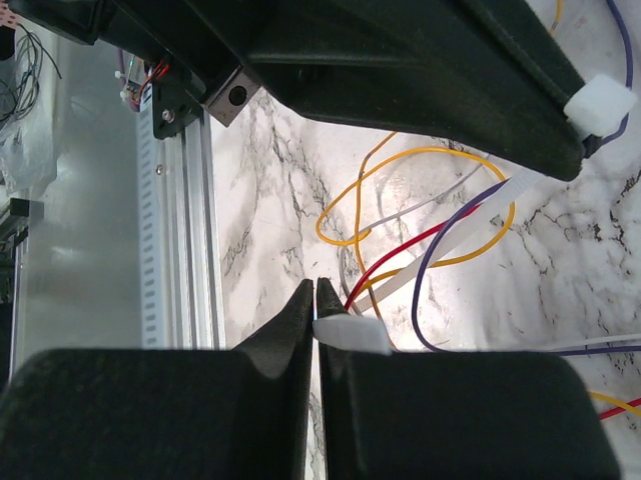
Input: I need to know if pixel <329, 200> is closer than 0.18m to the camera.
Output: no
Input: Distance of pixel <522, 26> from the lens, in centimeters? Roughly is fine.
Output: 6cm
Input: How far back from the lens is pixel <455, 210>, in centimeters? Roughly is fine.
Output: 19cm
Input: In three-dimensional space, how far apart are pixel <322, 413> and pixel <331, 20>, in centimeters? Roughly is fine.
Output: 8cm
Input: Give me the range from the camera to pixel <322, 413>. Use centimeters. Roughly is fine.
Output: 5cm
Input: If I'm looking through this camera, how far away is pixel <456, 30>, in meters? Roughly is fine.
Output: 0.06m
